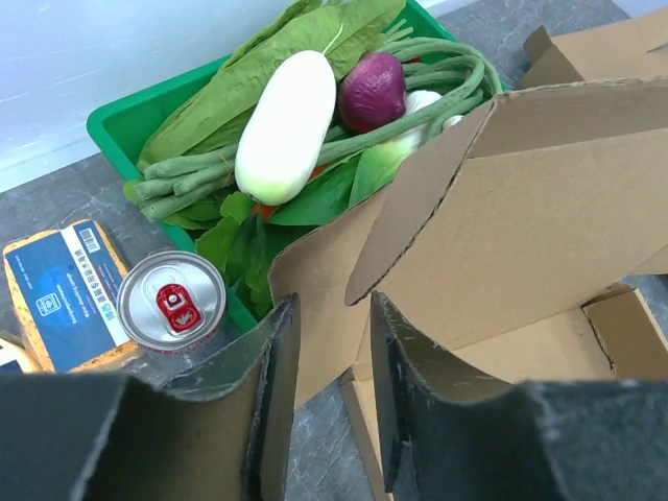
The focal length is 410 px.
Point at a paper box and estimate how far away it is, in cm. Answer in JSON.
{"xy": [586, 56], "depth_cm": 46.3}
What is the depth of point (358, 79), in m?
0.36
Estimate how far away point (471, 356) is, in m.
0.09
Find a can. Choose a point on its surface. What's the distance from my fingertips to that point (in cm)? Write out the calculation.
Where the fingertips would meet: at (333, 305), depth ~ 14.9 cm
Can: at (172, 296), depth ~ 20.4 cm
Forward = object depth - fingertip depth = 20.4 - 14.9 = 5.5 cm
Right of the fingertips ~ -8.1 cm
Down from the fingertips ~ 0.3 cm
Total distance = sqrt(forward**2 + right**2 + down**2) = sqrt(5.5**2 + (-8.1)**2 + 0.3**2) = 9.8 cm
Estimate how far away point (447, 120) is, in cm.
36.9
